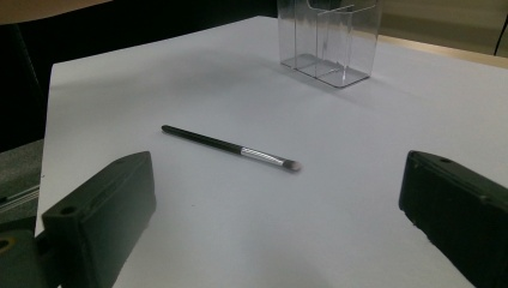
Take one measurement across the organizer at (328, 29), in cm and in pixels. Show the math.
Real size ≈ 12.9 cm
Opposite edges: (279, 43), (375, 43)
Size in pixels = 375 − 279 = 96 px
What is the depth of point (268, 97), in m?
0.32
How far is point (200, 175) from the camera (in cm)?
21.6
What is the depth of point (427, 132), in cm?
23.1
